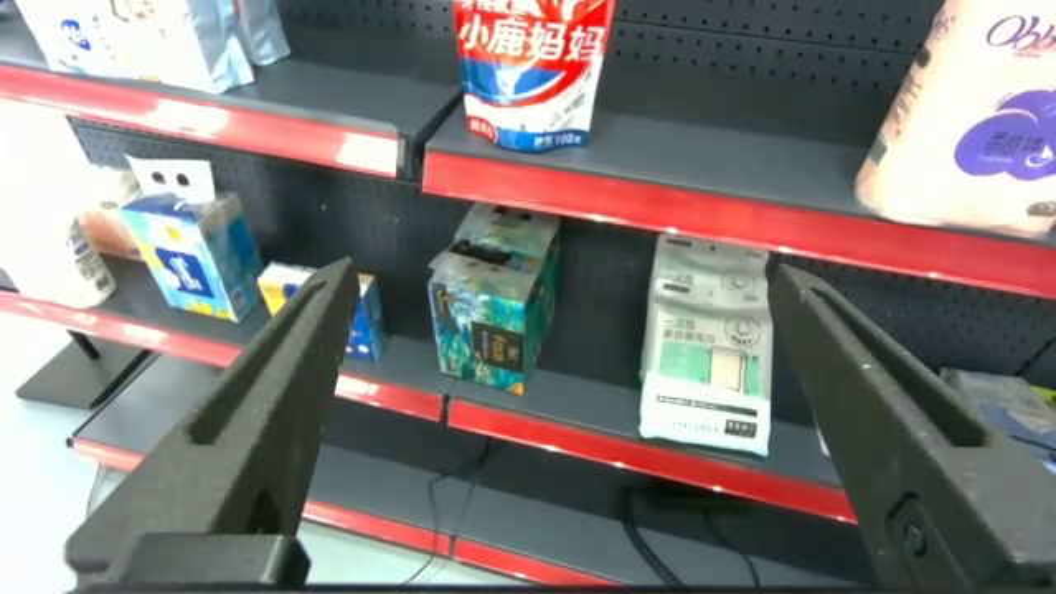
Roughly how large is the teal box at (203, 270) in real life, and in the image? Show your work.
Physical size: about 18.7 cm
Endpoints: (175, 197), (221, 317)
Apparent size = sqrt((221 - 175)^2 + (317 - 197)^2) = 129 px
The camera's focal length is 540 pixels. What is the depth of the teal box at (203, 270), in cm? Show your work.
Distance = focal length * physical size / apparent size = 540 * 18.7 / 129 = 78.3 cm
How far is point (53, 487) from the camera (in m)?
1.090
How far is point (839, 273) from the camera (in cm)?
83.3
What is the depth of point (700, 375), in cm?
74.4
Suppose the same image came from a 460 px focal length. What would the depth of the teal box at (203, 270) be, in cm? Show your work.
Distance = focal length * physical size / apparent size = 460 * 18.7 / 129 = 66.7 cm
